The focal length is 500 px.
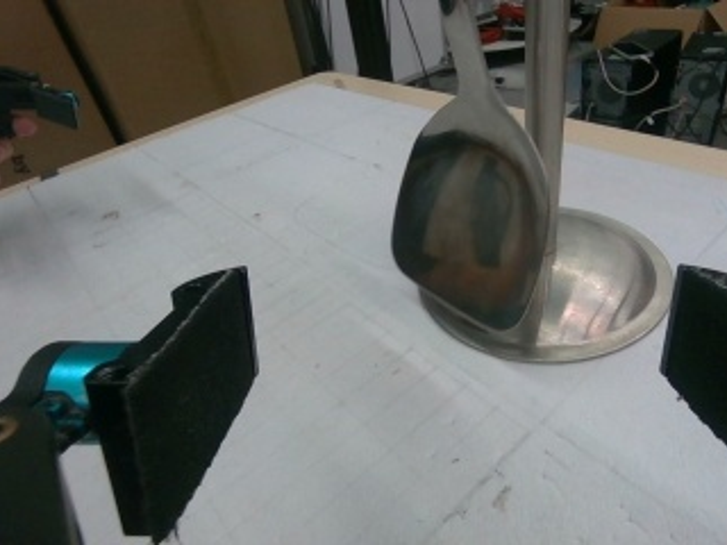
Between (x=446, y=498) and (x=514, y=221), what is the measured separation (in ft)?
0.380

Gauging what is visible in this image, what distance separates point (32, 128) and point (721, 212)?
1.746 feet

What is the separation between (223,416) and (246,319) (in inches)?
0.76

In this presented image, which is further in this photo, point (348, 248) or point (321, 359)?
point (348, 248)

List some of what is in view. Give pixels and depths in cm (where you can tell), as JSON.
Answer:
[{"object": "pole", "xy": [544, 137]}, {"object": "spoon", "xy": [475, 223], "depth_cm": 21.6}]

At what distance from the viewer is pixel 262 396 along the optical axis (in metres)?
0.258

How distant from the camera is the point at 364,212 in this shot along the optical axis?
1.281 ft

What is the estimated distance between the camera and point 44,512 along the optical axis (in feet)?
0.159

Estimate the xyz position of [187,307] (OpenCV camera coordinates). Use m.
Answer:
(-0.028, 0.006, 0.081)

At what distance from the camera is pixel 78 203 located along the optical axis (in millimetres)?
520

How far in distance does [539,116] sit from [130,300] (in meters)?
0.291

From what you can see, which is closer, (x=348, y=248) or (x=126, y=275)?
(x=348, y=248)

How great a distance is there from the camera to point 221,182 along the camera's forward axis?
49.5 cm

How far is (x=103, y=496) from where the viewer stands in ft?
0.757

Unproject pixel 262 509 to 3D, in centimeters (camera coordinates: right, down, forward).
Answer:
(-4.1, 9.8, 20.7)

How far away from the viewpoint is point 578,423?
0.667 feet

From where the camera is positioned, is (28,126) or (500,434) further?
(28,126)

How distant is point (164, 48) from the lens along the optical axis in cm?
180.7
